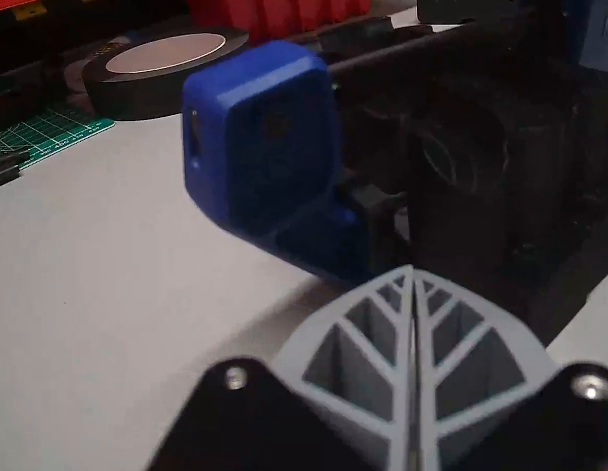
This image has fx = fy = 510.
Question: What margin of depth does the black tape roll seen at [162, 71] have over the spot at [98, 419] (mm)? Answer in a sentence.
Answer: The camera's distance to the black tape roll seen at [162, 71] is greater than its distance to the spot at [98, 419] by 162 millimeters.

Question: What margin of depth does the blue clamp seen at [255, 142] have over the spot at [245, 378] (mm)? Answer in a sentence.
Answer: The camera's distance to the blue clamp seen at [255, 142] is greater than its distance to the spot at [245, 378] by 21 millimeters.

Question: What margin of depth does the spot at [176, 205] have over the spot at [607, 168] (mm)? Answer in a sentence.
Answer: The camera's distance to the spot at [176, 205] is greater than its distance to the spot at [607, 168] by 89 millimeters.

